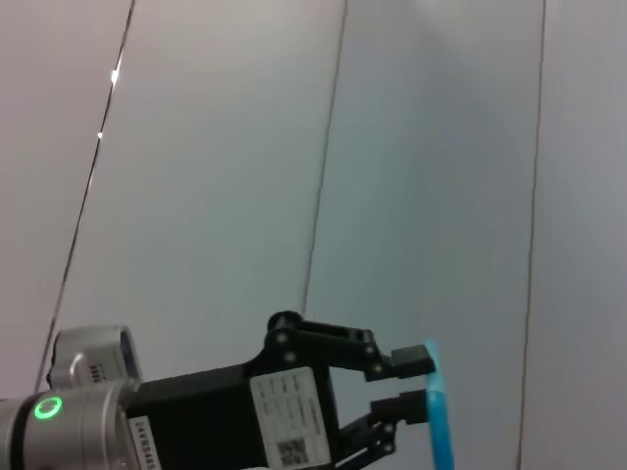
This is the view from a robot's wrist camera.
Is the camera more than 200 cm away from the point at (470, 93)?
Answer: Nope
Need to know if the point at (582, 350) is further from the camera than the point at (422, 98).
Answer: Nope
How far is the point at (446, 57) from me, looking through this camera?
Answer: 84.6 cm
Distance between the point at (422, 98) and the point at (582, 350) please
Answer: 43.1 cm
